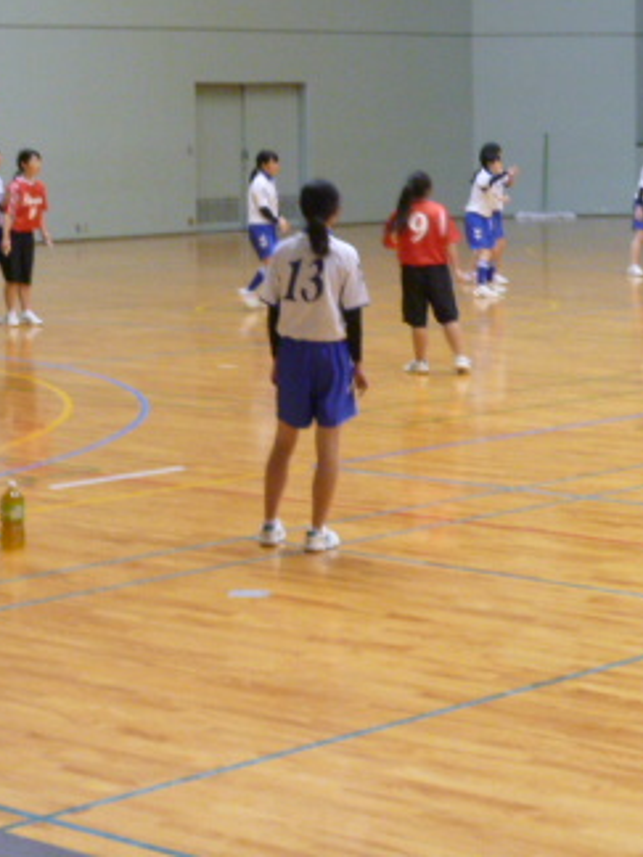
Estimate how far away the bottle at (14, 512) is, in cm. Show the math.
Endpoints: (11, 481), (12, 551)
Real span: about 32.2 cm
Span in pixels = sqrt((12 - 11)^2 + (551 - 481)^2) = 70 px
Focal length: about 2790 px
Distance from the camera = focal length * real span / span in pixels = 2790 * 32.2 / 70 = 1283.4 cm
